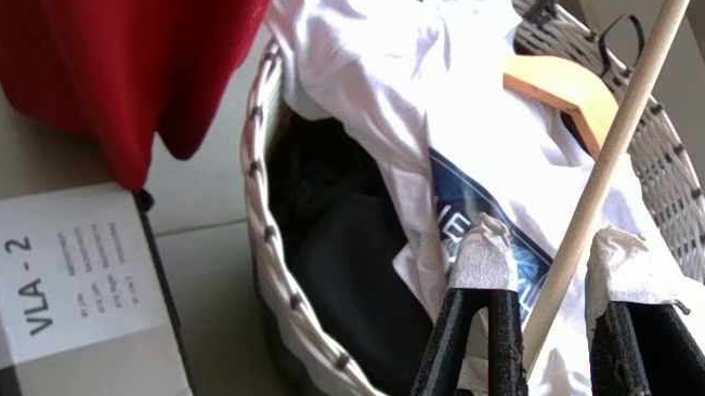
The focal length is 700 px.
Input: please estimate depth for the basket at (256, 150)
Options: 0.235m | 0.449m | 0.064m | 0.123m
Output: 0.449m
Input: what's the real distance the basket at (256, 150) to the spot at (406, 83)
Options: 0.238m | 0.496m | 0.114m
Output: 0.114m
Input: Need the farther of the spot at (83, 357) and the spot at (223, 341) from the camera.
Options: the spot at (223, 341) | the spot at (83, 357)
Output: the spot at (223, 341)
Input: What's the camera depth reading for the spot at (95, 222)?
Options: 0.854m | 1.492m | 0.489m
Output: 0.489m
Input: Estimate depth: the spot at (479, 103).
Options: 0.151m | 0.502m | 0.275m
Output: 0.502m
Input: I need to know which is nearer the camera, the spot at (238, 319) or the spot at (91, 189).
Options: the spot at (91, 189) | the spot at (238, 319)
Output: the spot at (91, 189)
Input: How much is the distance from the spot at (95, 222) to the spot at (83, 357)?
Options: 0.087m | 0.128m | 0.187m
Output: 0.087m
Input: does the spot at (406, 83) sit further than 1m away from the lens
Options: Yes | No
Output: No
